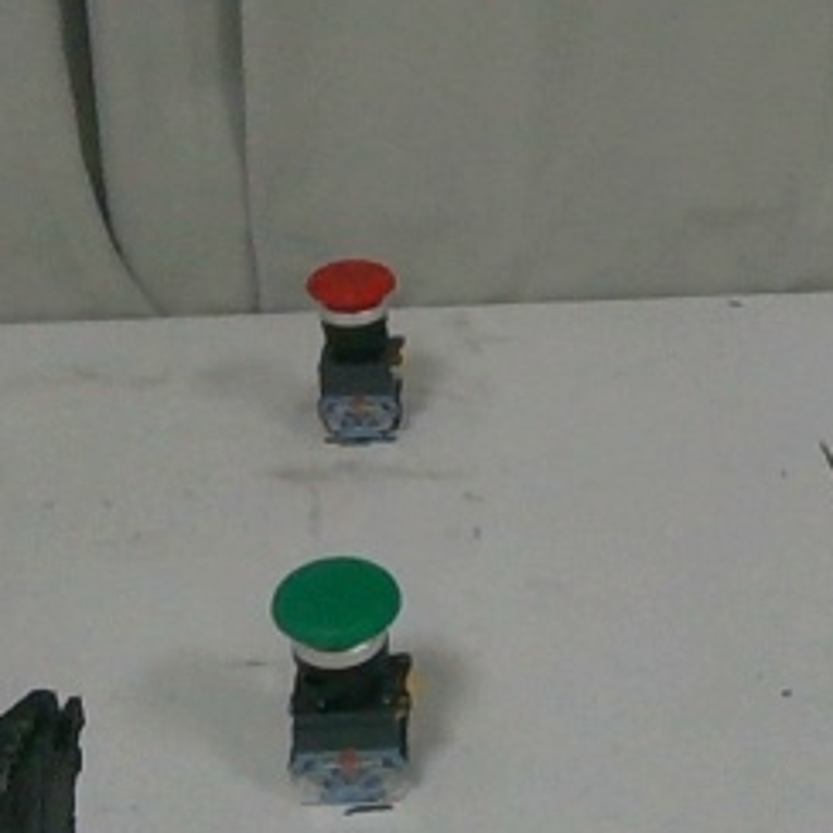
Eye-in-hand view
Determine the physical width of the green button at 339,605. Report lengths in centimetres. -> about 3.8 cm
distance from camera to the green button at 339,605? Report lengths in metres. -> about 0.400 m
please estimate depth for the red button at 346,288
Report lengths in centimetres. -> about 58.5 cm
